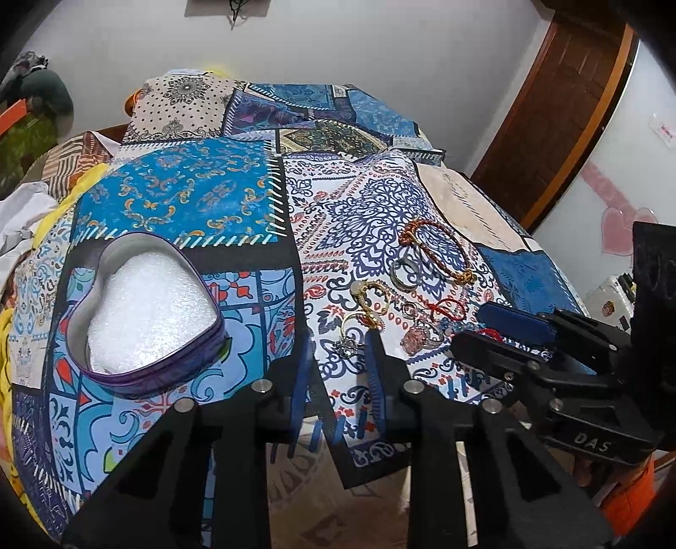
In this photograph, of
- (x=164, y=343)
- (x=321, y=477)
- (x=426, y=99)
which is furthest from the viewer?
(x=426, y=99)

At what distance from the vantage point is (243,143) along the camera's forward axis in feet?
1.144

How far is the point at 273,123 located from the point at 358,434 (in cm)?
63.4

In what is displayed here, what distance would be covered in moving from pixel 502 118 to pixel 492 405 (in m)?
2.374

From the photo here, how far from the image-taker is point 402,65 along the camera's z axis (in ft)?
3.814

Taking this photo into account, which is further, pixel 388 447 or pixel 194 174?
pixel 194 174

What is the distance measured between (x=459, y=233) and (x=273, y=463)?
0.243m

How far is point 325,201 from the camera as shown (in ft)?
0.789

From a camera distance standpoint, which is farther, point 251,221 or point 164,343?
point 251,221

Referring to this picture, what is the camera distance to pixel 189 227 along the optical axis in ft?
0.647

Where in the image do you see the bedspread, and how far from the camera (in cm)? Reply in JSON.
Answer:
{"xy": [178, 199], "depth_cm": 20.8}

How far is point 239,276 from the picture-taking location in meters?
0.180

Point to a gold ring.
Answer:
(372, 296)

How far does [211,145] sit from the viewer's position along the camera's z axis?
0.306 meters

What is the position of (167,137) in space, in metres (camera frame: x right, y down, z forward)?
(-0.332, -0.262, 0.371)

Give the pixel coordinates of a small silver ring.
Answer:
(347, 347)

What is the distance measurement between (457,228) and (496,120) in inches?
86.32

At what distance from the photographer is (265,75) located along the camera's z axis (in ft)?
3.404

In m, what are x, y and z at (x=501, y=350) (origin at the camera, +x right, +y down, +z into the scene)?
(0.081, 0.039, 0.107)

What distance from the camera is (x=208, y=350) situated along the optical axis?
0.418ft

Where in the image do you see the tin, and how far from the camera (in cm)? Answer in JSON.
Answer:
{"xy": [146, 313], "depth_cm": 11.8}
